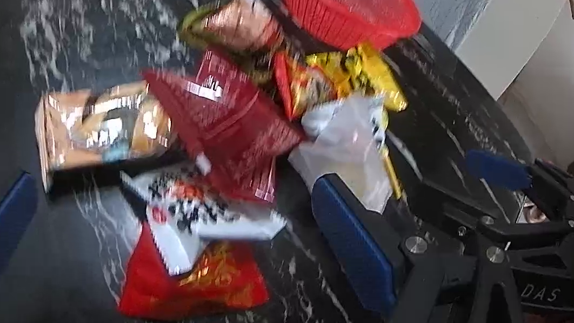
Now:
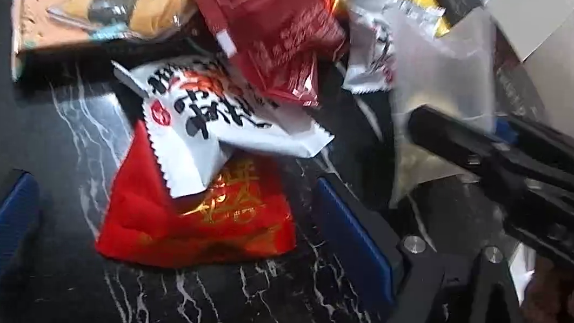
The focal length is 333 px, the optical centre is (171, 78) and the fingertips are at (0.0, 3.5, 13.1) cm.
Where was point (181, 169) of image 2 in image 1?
[175, 255]
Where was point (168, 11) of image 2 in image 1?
[160, 132]
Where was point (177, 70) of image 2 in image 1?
[169, 180]
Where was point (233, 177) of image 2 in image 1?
[213, 255]
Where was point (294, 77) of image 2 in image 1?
[257, 180]
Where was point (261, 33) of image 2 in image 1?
[228, 154]
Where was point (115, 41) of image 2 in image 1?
[122, 161]
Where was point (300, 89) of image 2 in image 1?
[261, 187]
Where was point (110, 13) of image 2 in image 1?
[115, 137]
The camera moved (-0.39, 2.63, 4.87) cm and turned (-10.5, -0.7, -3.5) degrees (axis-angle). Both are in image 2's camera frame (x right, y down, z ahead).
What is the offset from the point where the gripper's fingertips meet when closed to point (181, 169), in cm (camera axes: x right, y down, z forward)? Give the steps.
In image 1: (175, 255)
Lens distortion: too large to triangulate
Depth by eye ≈ 9.9 cm
Right of the camera = (x − centre x) × depth / focal length = (181 − 171) × 9.9 / 333 = 0.3 cm
Down from the camera = (y − centre y) × depth / focal length = (169 − 78) × 9.9 / 333 = 2.7 cm
Offset = (right, down, depth) − fingertips = (0.3, 2.7, 9.9) − (0.0, 3.5, 13.1) = (0.3, -0.8, -3.2) cm
Between the fingers? maybe
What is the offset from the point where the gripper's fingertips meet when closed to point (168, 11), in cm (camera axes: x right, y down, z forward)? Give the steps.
In image 1: (160, 132)
Lens distortion: small
Corrected for the turn = (160, 132) rotated by (10.5, 0.7, 3.5) degrees = (163, 70)
Disparity in y = 70 − 11 = 59 px
Pixels from centre = 70 − 78 = -8 px
Depth = (focal length × move down − pixels from centre × move ahead) / disparity = (333 × 2.63 − (-8) × 4.87) / 59 = (875.79 − (-38.96)) / 59 = 914.75 / 59 = 15.5 cm
Right of the camera = (x − centre x) × depth / focal length = (168 − 171) × 15.5 / 333 = -0.1 cm
Down from the camera = (y − centre y) × depth / focal length = (11 − 78) × 15.5 / 333 = -3.1 cm
Offset = (right, down, depth) − fingertips = (-0.1, -3.1, 15.5) − (0.0, 3.5, 13.1) = (-0.1, -6.6, 2.4) cm
Between the fingers? no
